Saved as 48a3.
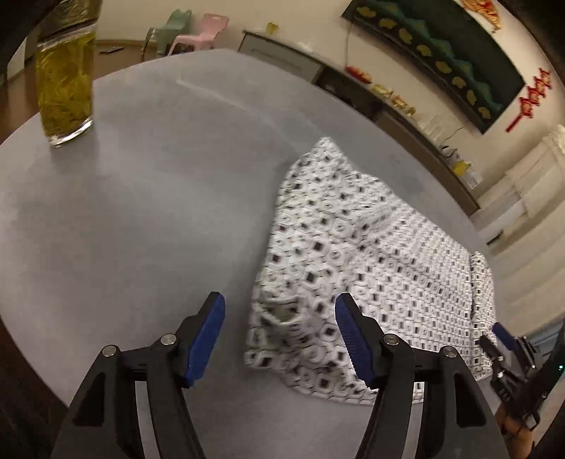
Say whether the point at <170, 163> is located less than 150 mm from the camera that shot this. no
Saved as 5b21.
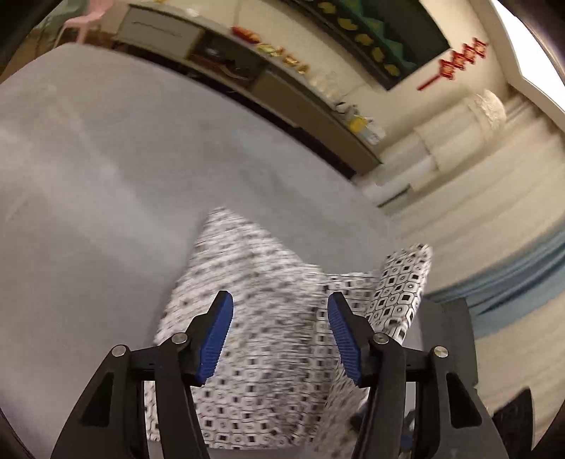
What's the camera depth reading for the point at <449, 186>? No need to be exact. 1524 mm
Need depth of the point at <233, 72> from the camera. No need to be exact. 1199 mm
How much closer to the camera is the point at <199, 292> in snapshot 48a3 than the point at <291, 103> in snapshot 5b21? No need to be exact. 1206 mm
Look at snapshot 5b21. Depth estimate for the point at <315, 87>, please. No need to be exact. 1400 mm
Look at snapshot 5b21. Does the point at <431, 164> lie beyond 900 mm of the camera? yes
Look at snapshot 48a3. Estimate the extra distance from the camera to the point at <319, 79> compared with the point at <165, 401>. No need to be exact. 1259 mm
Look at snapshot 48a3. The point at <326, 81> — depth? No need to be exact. 1309 mm
